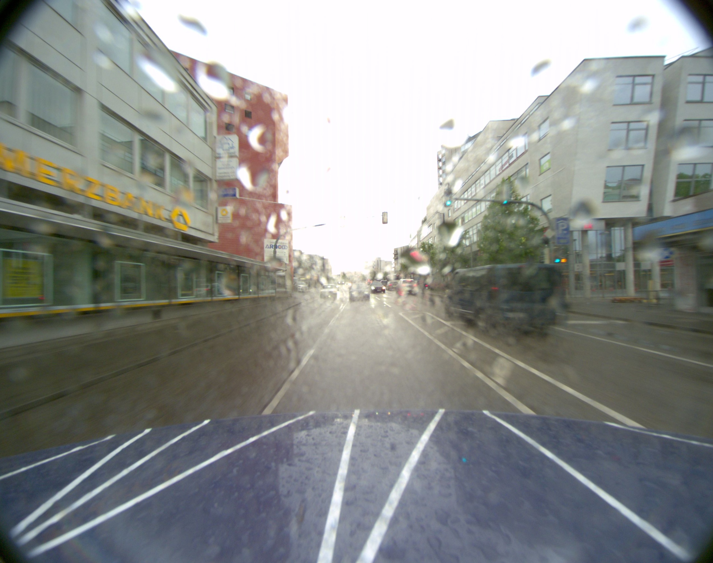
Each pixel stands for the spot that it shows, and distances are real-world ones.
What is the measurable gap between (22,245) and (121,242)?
1.85 m

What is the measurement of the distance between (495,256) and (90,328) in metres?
28.1

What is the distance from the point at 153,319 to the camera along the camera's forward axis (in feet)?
30.2

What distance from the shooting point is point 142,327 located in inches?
343

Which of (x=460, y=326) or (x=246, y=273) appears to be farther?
(x=246, y=273)

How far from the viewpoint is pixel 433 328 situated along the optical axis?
836cm

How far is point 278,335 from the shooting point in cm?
821

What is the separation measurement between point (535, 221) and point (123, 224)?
3069 cm

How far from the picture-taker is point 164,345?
6804 millimetres

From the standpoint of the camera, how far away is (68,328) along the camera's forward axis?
6.62m

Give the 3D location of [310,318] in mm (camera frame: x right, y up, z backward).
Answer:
(-2202, -1602, -11741)

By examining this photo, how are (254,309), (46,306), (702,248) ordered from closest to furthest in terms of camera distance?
1. (46,306)
2. (702,248)
3. (254,309)

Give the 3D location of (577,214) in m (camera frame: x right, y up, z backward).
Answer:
(19.49, 6.24, -22.25)

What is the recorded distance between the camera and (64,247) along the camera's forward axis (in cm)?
656

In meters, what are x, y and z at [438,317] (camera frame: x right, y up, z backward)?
(3.45, -1.43, -10.70)

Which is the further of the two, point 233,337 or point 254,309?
point 254,309

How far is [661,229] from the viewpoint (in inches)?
345

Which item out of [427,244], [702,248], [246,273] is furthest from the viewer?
[427,244]

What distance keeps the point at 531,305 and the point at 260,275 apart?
18037 millimetres

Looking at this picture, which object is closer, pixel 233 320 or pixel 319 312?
pixel 233 320

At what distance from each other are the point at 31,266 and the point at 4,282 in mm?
549

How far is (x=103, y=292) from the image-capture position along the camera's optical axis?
829cm

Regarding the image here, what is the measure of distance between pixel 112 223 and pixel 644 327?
57.5ft
